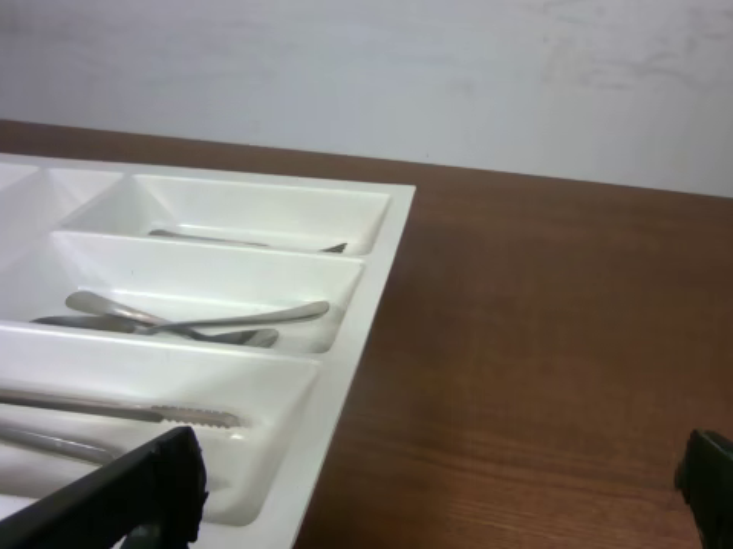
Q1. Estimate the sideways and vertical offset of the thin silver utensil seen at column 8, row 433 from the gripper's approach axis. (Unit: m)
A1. Move the gripper 0.245 meters left and 0.127 meters down.

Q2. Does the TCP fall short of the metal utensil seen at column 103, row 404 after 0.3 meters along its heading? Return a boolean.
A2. false

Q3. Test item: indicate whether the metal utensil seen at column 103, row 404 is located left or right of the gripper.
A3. Left for the metal utensil seen at column 103, row 404.

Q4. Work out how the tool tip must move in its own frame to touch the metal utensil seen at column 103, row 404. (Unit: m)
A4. In the end effector's own frame, reaching the metal utensil seen at column 103, row 404 takes a move of 0.205 meters left, 0.125 meters down and 0.164 meters forward.

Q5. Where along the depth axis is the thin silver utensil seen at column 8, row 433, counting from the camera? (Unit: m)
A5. 0.278 meters or so.

